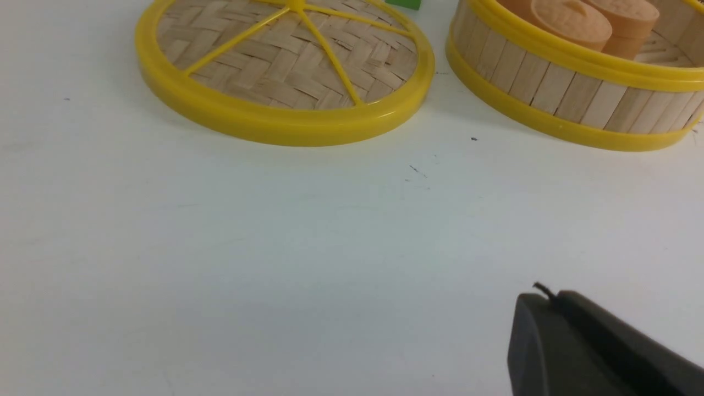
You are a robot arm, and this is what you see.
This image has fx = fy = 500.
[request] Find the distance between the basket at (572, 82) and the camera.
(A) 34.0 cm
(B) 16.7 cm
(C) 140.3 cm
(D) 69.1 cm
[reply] (A) 34.0 cm
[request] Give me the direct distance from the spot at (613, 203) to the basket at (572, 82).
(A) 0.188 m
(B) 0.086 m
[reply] (B) 0.086 m
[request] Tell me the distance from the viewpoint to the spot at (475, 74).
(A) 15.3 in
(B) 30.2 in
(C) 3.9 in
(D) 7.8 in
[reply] (A) 15.3 in
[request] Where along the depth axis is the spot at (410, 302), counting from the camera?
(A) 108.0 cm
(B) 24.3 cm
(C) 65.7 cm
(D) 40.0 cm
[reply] (B) 24.3 cm
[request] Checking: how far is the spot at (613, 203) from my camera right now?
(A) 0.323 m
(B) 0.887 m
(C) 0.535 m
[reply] (A) 0.323 m
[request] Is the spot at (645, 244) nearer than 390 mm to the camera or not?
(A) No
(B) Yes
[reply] (B) Yes
